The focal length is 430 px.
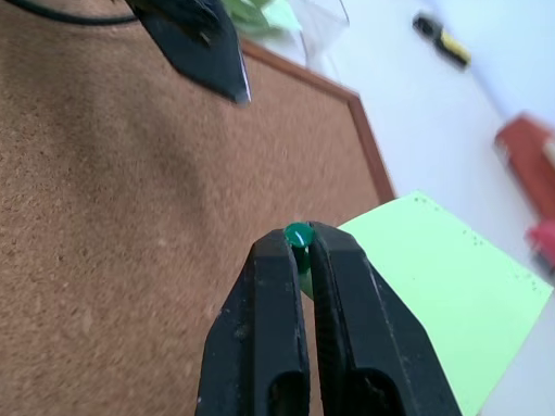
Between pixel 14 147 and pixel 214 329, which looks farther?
pixel 14 147

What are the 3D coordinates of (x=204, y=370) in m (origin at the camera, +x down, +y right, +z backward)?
(0.024, -0.011, -0.062)

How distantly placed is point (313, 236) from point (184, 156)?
13.7 cm

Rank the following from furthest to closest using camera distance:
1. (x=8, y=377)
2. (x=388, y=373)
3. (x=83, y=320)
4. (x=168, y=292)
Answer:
(x=168, y=292) > (x=83, y=320) > (x=8, y=377) > (x=388, y=373)

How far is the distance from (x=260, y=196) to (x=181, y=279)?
75 mm

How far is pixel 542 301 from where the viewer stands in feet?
0.473

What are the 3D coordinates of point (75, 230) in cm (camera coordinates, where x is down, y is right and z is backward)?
(0.9, -7.7, -16.0)

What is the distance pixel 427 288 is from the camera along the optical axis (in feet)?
0.433

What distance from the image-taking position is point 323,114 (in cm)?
33.7

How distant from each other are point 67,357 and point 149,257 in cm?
4.9

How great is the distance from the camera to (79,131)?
7.29 inches

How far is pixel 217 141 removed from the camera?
23.9 cm

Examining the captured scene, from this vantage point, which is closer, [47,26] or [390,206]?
[390,206]

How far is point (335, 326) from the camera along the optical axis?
0.225 ft

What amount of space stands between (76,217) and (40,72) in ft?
0.255

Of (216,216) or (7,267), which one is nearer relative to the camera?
(7,267)

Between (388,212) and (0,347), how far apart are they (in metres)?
0.134

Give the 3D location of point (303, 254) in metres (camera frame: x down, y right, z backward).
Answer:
(0.010, 0.006, -0.096)

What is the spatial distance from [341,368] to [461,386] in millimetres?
64

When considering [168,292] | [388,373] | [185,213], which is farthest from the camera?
[185,213]

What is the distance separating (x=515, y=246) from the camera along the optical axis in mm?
440

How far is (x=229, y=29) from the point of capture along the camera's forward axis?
0.470 feet

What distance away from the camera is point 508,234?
44.5 cm
